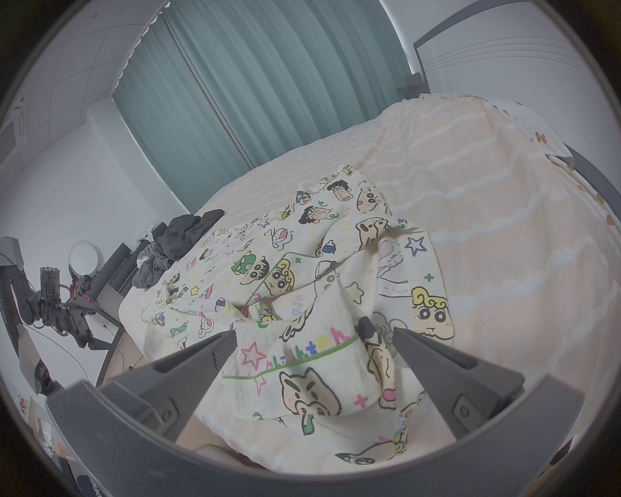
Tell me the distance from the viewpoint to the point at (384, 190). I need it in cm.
Approximately 26.6cm.
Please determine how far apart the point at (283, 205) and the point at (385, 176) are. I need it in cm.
roughly 24.6cm
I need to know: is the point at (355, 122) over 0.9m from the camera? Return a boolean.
true
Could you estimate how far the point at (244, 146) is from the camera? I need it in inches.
60.5in from the camera.
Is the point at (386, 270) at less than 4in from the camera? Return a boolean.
false
